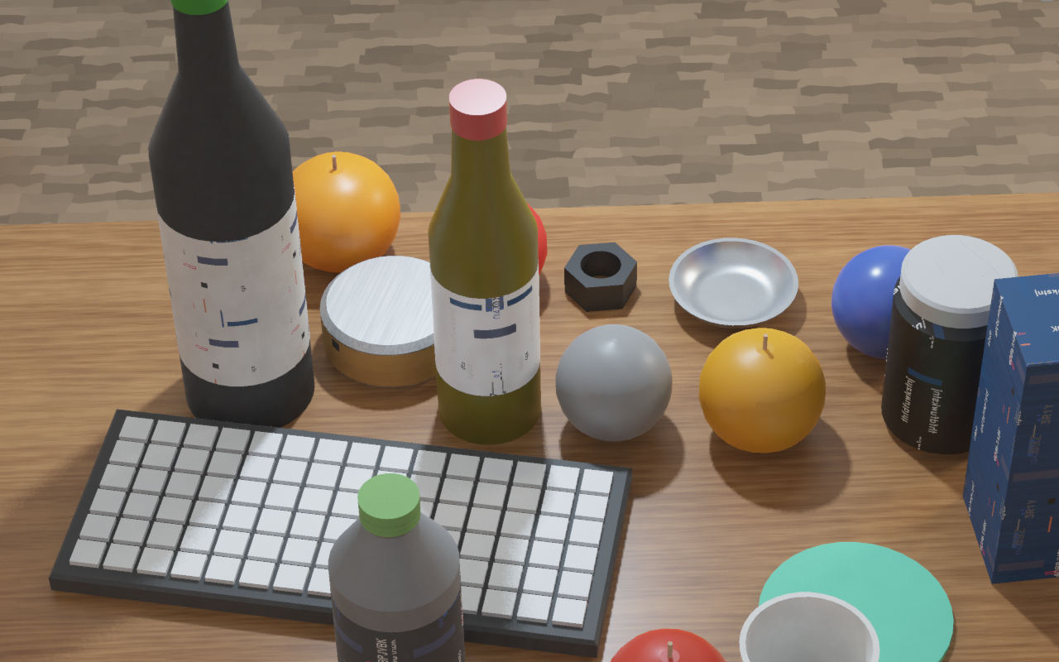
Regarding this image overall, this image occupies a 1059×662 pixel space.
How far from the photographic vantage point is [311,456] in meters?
1.47

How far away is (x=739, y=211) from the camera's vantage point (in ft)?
5.35

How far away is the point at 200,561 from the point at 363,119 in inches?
62.08

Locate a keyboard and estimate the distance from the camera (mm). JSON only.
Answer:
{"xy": [299, 495], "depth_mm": 1443}

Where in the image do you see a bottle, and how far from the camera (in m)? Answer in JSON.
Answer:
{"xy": [395, 581], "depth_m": 1.255}

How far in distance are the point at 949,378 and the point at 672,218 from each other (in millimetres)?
264

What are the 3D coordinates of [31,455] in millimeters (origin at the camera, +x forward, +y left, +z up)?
(1488, 286, -72)

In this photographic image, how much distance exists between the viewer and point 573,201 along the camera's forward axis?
2.83 metres

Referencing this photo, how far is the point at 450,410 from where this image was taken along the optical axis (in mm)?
1482

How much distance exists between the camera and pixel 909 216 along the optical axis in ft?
5.33

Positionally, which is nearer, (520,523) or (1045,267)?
(520,523)

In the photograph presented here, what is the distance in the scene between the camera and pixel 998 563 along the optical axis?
139.4 cm

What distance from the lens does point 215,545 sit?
1.42 m

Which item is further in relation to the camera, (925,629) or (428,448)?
(428,448)

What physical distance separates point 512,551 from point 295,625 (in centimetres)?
12.3

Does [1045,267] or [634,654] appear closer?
[634,654]

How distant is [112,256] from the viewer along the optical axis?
161.1 centimetres

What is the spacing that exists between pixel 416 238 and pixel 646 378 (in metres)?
0.23

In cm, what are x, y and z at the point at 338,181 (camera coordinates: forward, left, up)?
(155.4, 11.4, 9.0)
